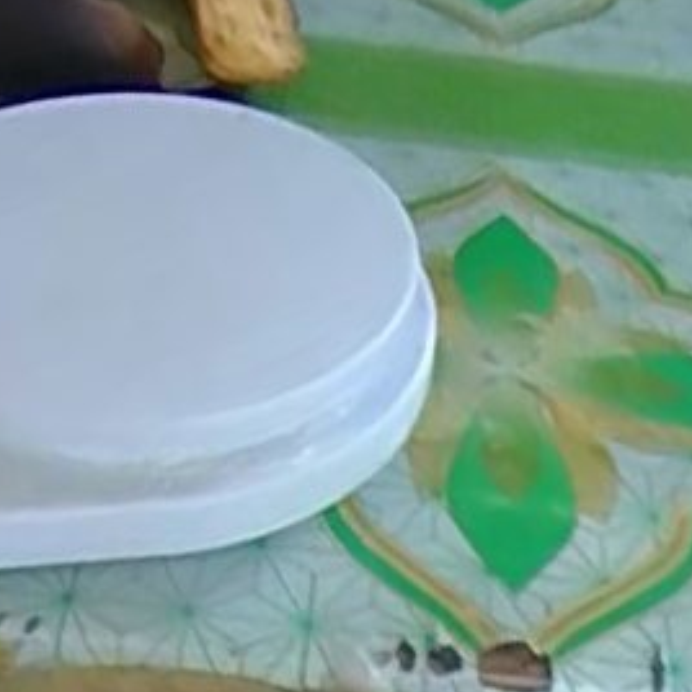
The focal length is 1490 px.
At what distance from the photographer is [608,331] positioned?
1.357 feet

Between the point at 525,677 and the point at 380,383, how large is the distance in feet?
0.237

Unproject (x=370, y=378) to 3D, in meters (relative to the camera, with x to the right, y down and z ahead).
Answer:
(0.006, 0.007, 0.338)

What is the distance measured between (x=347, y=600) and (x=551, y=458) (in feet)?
0.234

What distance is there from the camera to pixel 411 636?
0.316 meters

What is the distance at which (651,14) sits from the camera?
589mm

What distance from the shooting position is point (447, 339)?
1.302ft

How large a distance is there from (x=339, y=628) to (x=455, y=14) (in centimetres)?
32.6

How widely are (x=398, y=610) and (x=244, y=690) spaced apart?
3.7cm

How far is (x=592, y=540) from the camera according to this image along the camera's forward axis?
0.345 m

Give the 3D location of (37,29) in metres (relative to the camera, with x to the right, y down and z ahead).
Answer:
(-0.106, -0.108, 0.501)

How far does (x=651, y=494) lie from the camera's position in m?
0.360

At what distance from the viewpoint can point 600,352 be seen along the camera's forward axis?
0.407 metres

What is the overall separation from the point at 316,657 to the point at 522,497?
7.0 centimetres

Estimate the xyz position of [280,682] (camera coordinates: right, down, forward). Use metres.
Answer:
(-0.014, 0.071, 0.316)

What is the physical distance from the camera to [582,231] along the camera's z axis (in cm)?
45.6

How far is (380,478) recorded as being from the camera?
35.4 cm
